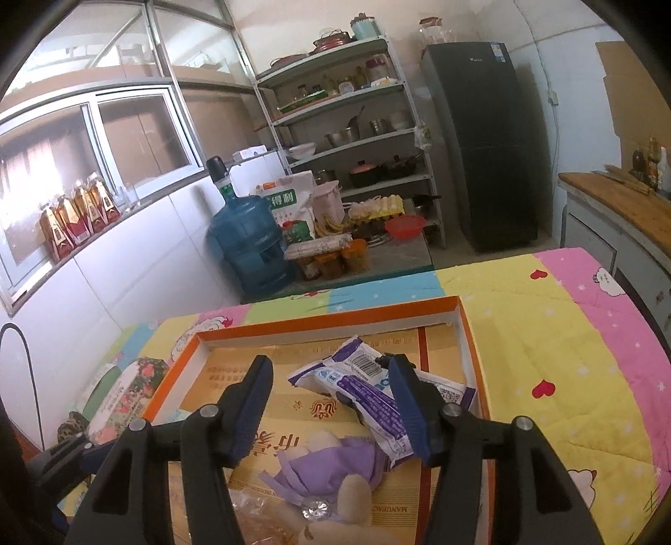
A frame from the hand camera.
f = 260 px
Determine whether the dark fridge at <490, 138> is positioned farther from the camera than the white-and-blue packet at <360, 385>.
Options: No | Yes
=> Yes
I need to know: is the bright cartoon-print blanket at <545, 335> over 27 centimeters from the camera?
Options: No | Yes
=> No
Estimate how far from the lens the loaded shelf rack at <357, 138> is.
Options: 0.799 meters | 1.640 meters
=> 1.640 meters
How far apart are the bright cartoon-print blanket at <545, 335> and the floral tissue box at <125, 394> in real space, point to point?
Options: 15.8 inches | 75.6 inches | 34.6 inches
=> 15.8 inches
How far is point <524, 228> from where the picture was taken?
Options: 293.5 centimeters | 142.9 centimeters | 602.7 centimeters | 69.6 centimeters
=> 142.9 centimeters
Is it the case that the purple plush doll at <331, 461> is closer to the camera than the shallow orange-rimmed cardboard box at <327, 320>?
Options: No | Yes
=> Yes
